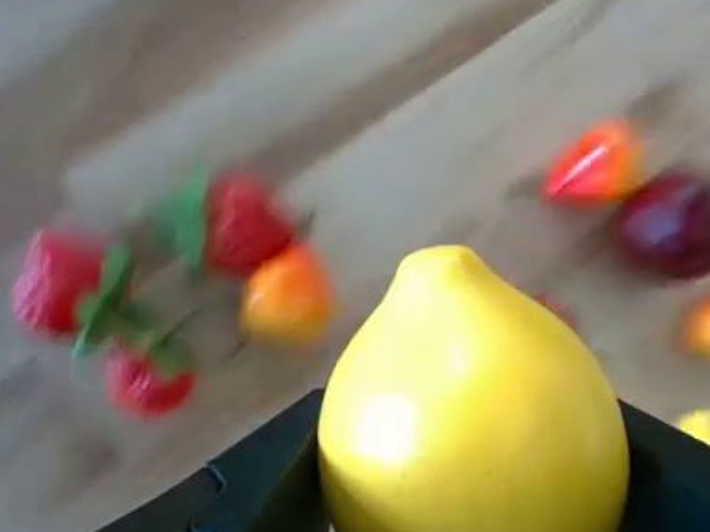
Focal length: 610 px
[request] If the gripper moved sideways into the orange fruit near column 288, row 295, which side of the gripper, right or left, would trail behind the contact, as the camera sees it?
[reply] right
[request] A list sorted from nearest to farthest from the camera puts the orange fruit near column 288, row 295 before the yellow lemon. Is that order wrong or correct?
[reply] wrong
[request] Sliding a ruler held flat across the picture from its bottom edge upward, which of the orange fruit near column 288, row 295 or the yellow lemon does the ruler reach first?
[reply] the yellow lemon
[request] A sideways reach starts at the yellow lemon and ends at the orange fruit near column 288, row 295. Which image direction is that, right or left?
[reply] left
[request] In a depth visualization where nearer surfaces are drawn brighter, which would appear brighter, the yellow lemon or the orange fruit near column 288, row 295?
[reply] the yellow lemon
